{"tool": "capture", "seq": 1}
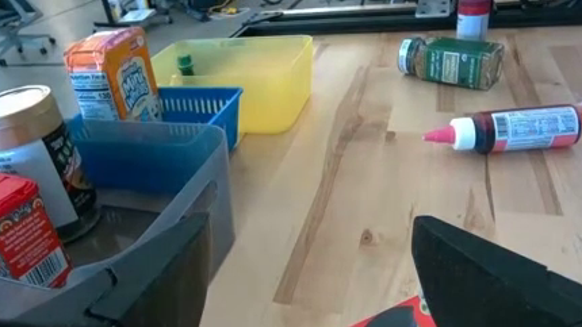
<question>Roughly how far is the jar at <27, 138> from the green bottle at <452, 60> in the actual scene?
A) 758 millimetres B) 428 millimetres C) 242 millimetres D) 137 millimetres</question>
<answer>B</answer>
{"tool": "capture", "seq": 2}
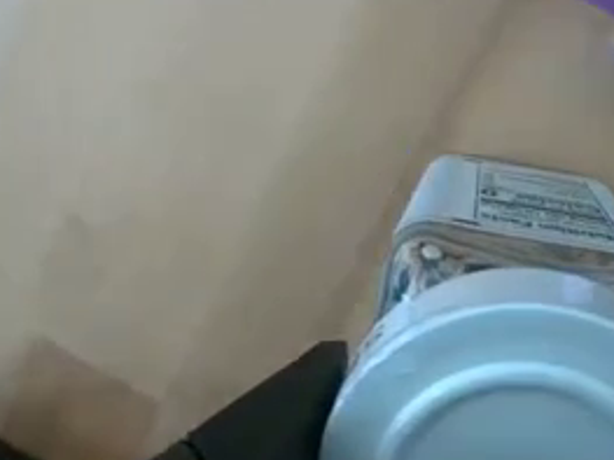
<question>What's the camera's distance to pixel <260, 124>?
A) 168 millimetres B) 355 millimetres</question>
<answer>A</answer>
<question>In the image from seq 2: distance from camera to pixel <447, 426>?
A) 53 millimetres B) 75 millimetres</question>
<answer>B</answer>
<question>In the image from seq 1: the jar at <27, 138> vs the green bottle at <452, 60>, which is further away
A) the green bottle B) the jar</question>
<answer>A</answer>
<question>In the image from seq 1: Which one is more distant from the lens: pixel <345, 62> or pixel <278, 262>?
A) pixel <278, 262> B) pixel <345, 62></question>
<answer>B</answer>
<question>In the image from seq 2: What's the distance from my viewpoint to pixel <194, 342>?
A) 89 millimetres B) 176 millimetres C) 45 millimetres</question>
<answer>B</answer>
